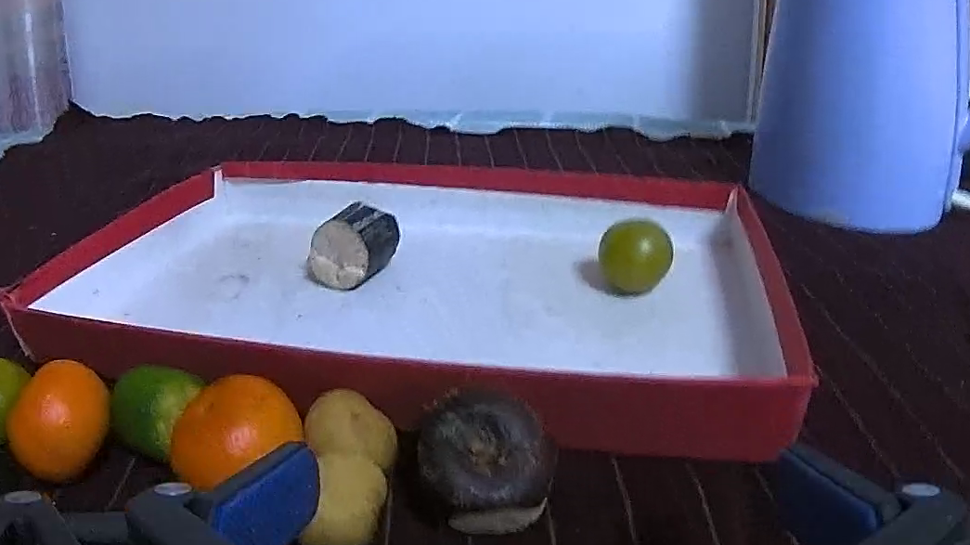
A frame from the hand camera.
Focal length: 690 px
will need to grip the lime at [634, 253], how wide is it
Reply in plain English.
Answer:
3.3 cm, roughly.
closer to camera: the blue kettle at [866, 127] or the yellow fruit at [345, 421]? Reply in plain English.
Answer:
Pretty sure it's the yellow fruit.
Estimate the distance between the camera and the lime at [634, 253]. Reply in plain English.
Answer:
About 30.4 cm.
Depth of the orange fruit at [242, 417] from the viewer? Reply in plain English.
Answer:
Roughly 18.3 cm from the viewpoint.
